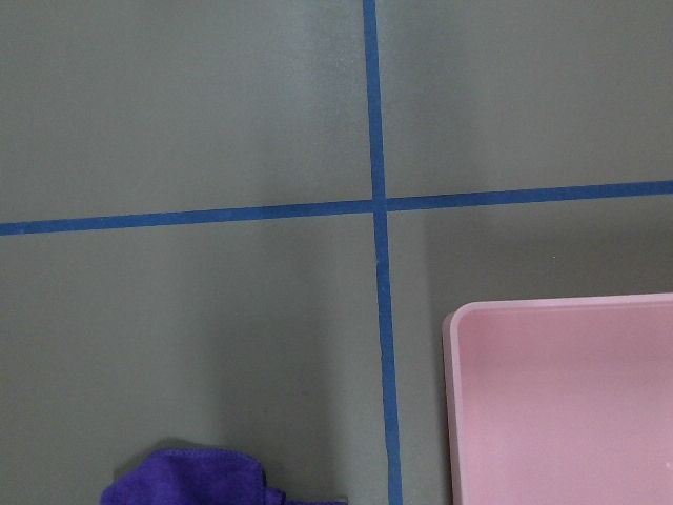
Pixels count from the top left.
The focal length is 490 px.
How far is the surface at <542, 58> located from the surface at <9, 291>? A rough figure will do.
roughly 46 centimeters
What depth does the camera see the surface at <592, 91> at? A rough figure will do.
roughly 37 centimeters
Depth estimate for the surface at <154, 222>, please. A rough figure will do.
roughly 39 centimeters
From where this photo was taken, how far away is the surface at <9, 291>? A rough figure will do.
roughly 39 centimeters
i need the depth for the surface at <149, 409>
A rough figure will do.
roughly 38 centimeters
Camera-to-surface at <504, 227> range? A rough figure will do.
roughly 37 centimeters
